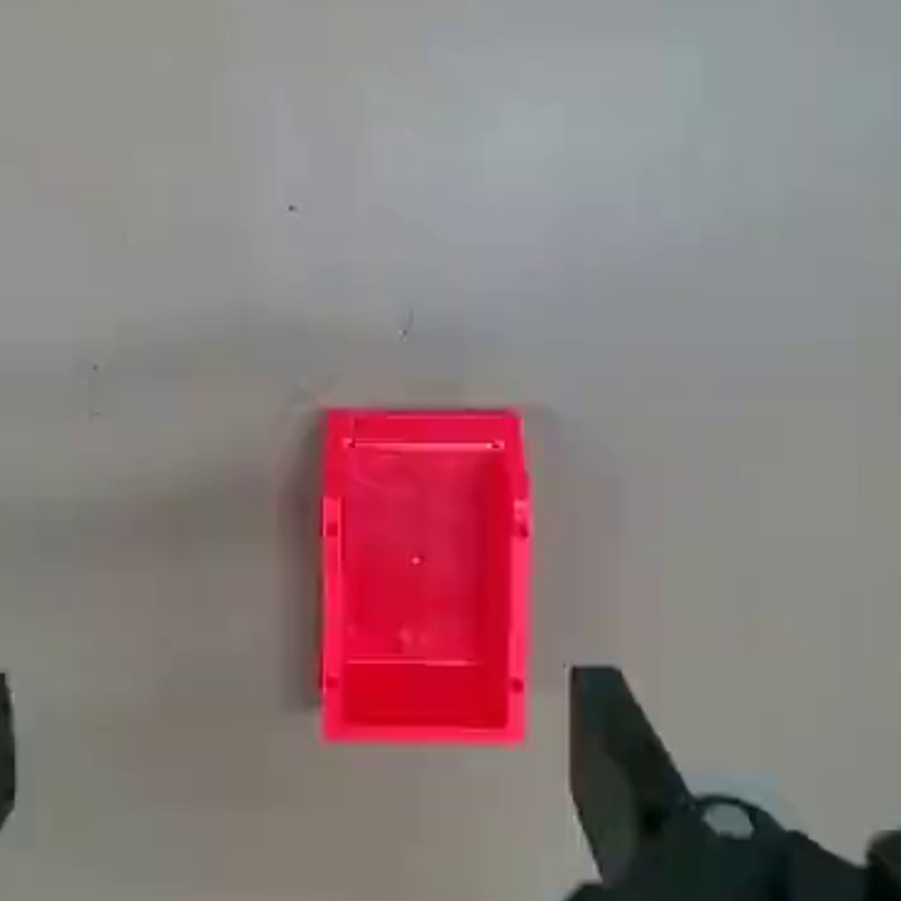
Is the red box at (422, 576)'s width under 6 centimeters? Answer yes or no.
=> no
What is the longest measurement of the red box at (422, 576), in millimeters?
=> 188 millimeters
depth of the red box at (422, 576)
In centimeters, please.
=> 58.0 centimeters
